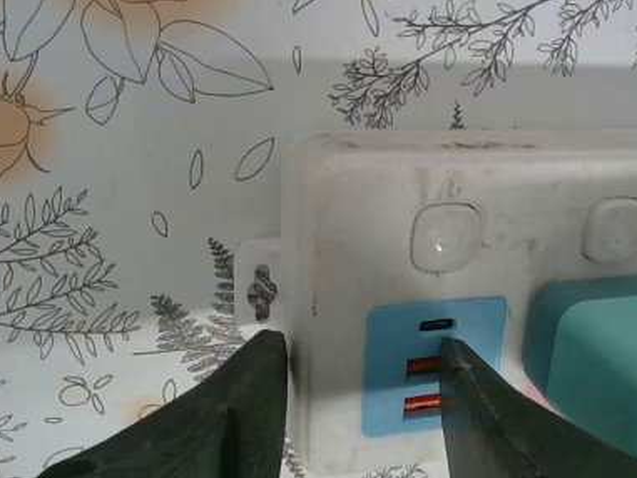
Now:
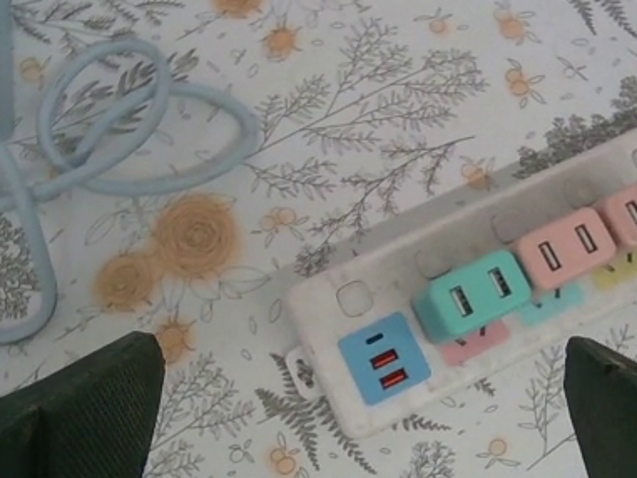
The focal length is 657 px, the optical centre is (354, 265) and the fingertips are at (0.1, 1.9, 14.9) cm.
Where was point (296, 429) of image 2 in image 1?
[203, 383]
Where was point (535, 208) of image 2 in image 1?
out of view
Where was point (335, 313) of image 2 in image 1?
[395, 251]
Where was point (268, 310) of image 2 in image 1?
[241, 152]
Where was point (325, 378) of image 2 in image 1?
[312, 363]
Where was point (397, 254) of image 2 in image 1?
[569, 189]
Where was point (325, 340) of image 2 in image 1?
[349, 295]
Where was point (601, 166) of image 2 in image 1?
out of view
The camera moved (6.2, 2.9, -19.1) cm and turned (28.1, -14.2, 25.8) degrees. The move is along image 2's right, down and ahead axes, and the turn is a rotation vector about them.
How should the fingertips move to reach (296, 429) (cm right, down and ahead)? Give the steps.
In image 1: (203, 383)
Lens distortion: small
Corrected for the turn = (203, 383) rotated by (-28.1, 14.2, -25.8) degrees = (517, 801)
Shift in y = 801 - 429 = 372 px
Pixels from centre = 801 - 265 = 536 px
Depth = (focal length · move down - pixels from centre · move ahead) / shift = (657 · 2.9 - 536 · (-19.1)) / 372 = (1905.3 - (-10237.6)) / 372 = 12142.9 / 372 = 32.6 cm
Right of the camera = (x - centre x) · depth / focal length = (296 - 354) · 32.6 / 657 = -2.9 cm
Down from the camera = (y - centre y) · depth / focal length = (429 - 265) · 32.6 / 657 = 8.1 cm
From the fingertips = (right, down, depth) - fingertips = (-2.9, 8.1, 32.6) - (0.1, 1.9, 14.9) = (-3.0, 6.2, 17.7) cm
Between the fingers? no
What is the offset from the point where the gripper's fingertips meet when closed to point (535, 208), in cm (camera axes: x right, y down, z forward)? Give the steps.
In image 1: out of view, so can't triangulate
Depth ≈ 32.5 cm
Right of the camera = (x - centre x) · depth / focal length = (535 - 354) · 32.5 / 657 = 9.0 cm
Down from the camera = (y - centre y) · depth / focal length = (208 - 265) · 32.5 / 657 = -2.8 cm
From the fingertips = (right, down, depth) - fingertips = (9.0, -2.8, 32.5) - (0.1, 1.9, 14.9) = (8.9, -4.7, 17.6) cm
Between the fingers? no
